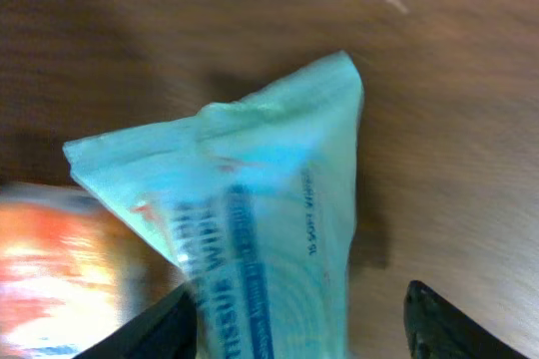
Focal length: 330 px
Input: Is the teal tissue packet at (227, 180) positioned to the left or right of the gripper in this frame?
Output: left
